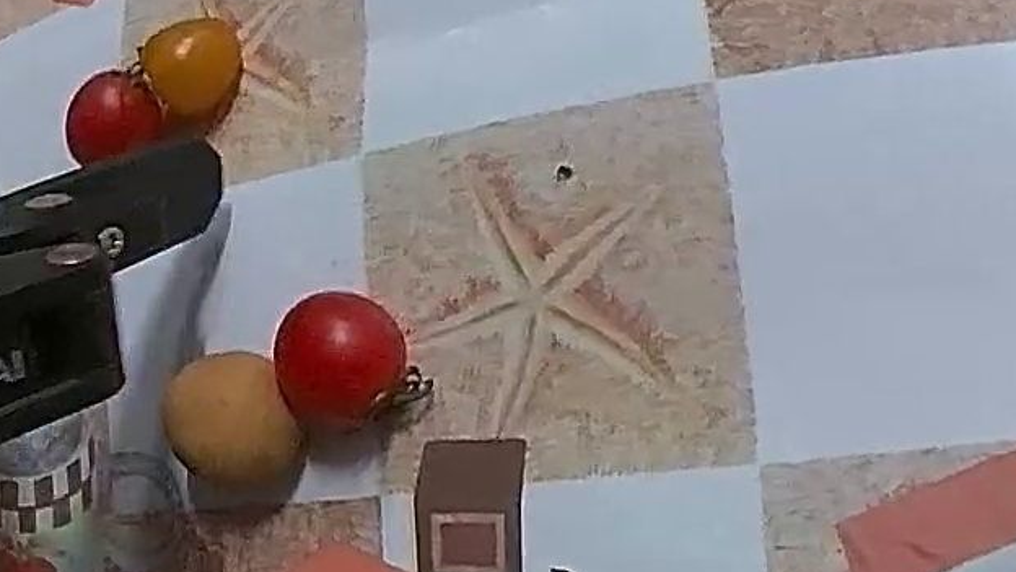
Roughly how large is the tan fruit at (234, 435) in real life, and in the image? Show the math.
True size ≈ 2.5 cm
Endpoints: (199, 357), (258, 489)
Apparent size = √((258 − 199)² + (489 − 357)²) = 145 px
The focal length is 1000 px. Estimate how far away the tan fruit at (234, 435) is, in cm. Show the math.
Depth = focal length × true size / apparent size = 1000 × 2.5 / 145 = 17.2 cm
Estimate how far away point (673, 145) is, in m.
0.16
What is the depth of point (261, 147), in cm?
19.0
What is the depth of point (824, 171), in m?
0.15
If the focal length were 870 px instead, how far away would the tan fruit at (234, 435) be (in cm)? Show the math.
Depth = focal length × true size / apparent size = 870 × 2.5 / 145 = 15.0 cm
